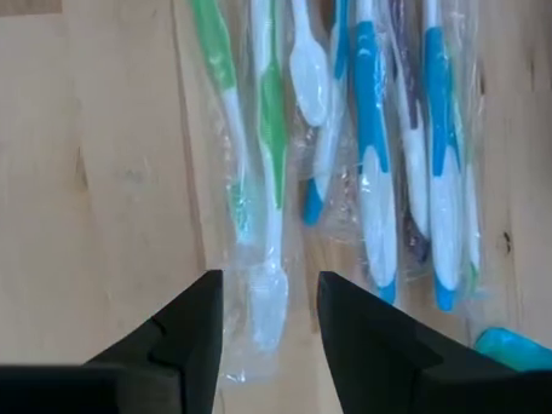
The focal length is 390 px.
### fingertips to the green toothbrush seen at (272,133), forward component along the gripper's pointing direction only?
About 63 mm.

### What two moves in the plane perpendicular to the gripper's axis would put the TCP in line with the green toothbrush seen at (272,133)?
Right 5 mm, up 32 mm.

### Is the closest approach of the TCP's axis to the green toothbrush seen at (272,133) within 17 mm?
Nope.

